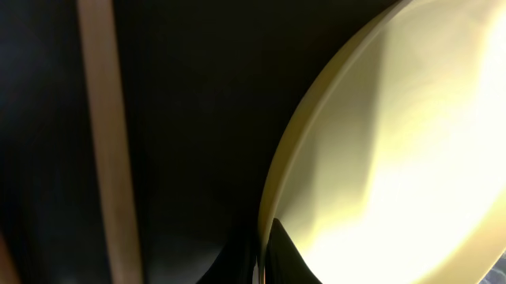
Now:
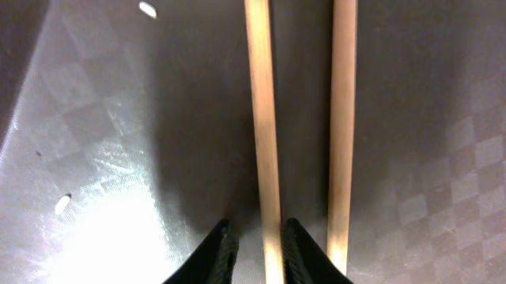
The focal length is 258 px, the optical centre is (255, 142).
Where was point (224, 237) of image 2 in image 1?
on the gripper
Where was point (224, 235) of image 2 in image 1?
on the gripper
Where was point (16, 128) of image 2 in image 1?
out of view
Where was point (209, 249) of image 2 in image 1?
on the gripper
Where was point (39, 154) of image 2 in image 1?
out of view
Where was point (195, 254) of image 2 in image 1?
on the gripper
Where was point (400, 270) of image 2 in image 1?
out of view
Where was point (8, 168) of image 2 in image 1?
out of view
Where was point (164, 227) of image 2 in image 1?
out of view
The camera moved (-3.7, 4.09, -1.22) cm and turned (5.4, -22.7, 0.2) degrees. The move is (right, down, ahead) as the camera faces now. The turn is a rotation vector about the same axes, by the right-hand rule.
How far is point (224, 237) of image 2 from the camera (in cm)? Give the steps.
In image 1: it moves with the camera, so can't triangulate
Depth ≈ 7.7 cm
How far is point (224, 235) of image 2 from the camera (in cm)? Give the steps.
In image 1: it moves with the camera, so can't triangulate
Depth ≈ 7.9 cm
